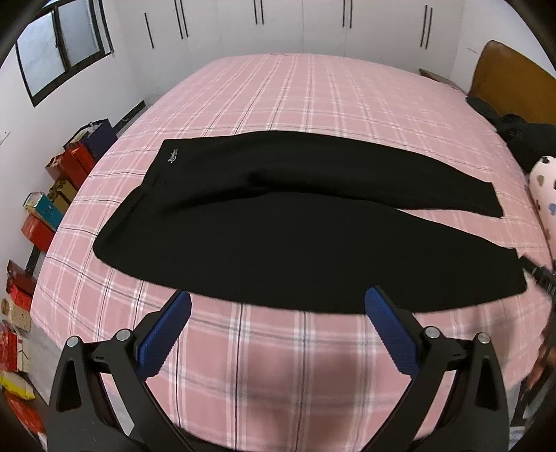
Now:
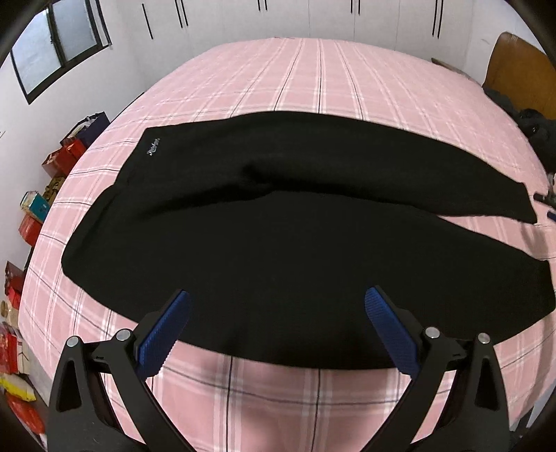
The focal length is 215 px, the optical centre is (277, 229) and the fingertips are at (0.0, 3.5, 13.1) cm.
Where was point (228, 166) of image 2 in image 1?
[236, 174]
